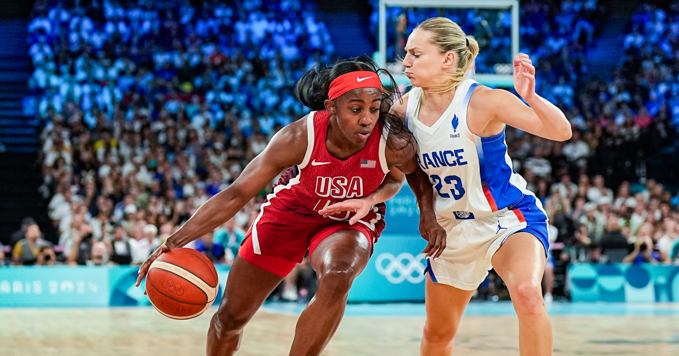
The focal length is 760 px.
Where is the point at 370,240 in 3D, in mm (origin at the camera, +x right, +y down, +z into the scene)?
(165, 334, 4062)

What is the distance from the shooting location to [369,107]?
12.1 ft

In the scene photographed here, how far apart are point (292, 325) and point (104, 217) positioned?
16.7 ft

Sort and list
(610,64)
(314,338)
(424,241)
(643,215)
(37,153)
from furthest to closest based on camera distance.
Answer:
(610,64)
(37,153)
(643,215)
(424,241)
(314,338)

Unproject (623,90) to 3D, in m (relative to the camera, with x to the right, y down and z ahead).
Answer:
(6.40, -1.97, 17.16)

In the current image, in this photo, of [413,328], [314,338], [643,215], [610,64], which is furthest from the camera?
[610,64]

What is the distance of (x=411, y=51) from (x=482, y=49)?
23.9 ft

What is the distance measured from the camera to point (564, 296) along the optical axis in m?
12.0

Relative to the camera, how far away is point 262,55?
663 inches

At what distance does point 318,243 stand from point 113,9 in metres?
13.9

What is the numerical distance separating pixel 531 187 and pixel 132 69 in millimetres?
8498

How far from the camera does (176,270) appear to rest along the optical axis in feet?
12.5

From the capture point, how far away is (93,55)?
51.8 ft

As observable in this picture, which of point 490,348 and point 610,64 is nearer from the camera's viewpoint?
point 490,348

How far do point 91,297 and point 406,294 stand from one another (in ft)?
15.3

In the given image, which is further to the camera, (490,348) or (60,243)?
(60,243)

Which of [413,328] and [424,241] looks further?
[424,241]

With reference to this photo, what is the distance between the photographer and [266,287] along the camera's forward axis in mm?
4129

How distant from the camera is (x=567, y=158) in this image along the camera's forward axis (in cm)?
1538

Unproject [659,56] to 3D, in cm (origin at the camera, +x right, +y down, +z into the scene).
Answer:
(738, -281, 1753)

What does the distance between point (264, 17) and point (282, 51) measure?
0.99 m

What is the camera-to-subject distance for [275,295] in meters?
11.8

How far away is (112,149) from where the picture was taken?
552 inches
